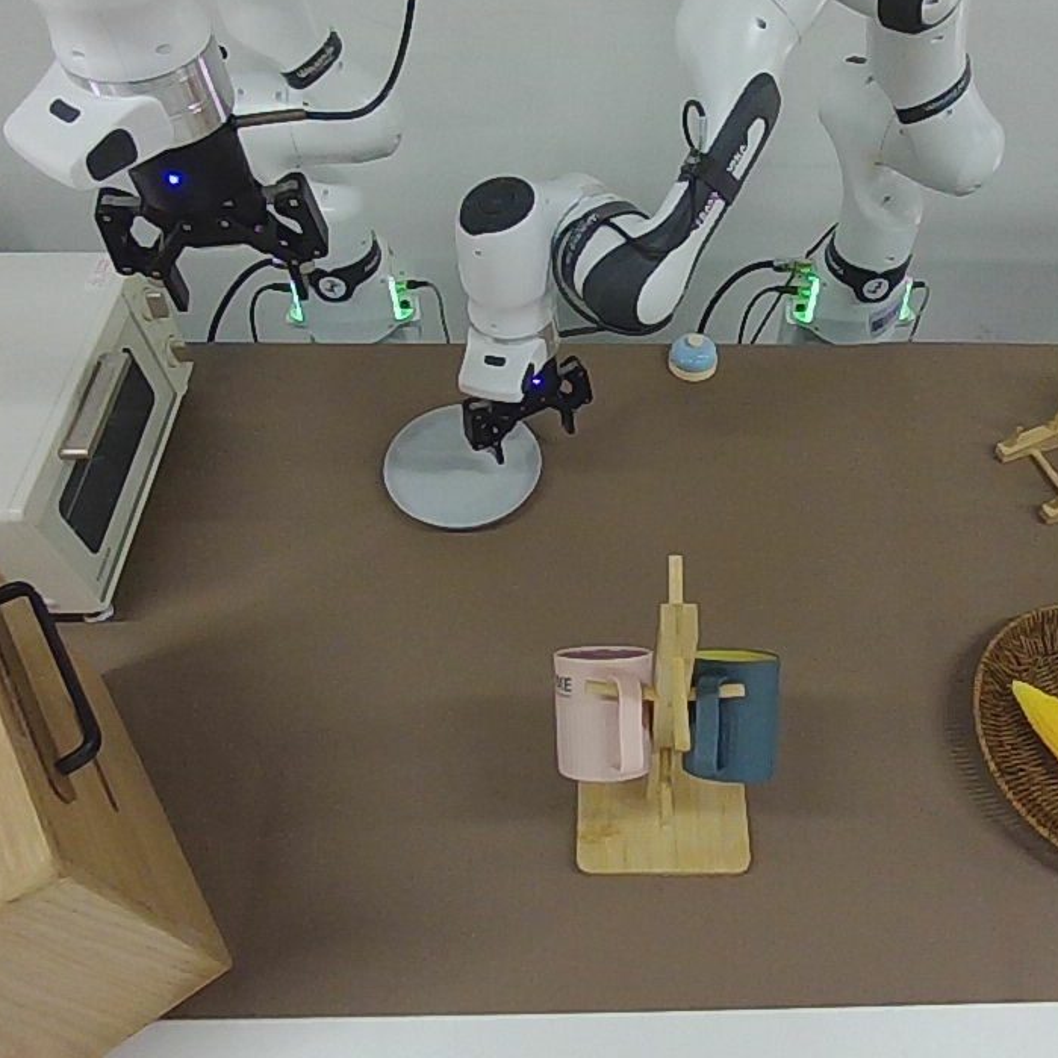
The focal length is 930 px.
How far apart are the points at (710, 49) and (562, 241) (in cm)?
21.0
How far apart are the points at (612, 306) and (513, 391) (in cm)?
13.2
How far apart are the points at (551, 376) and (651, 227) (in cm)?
21.6
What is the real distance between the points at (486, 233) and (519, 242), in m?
0.030
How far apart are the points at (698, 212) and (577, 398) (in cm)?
30.8
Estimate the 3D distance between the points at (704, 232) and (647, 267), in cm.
7.2
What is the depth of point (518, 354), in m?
0.911
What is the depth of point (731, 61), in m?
0.807
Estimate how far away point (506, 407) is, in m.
1.018
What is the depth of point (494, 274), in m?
0.837
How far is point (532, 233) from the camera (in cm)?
82.2
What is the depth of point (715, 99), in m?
0.814
